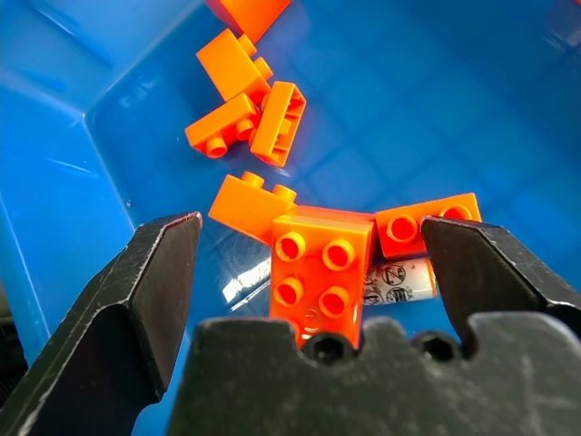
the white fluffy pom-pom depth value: no white fluffy pom-pom visible
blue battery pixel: not in view
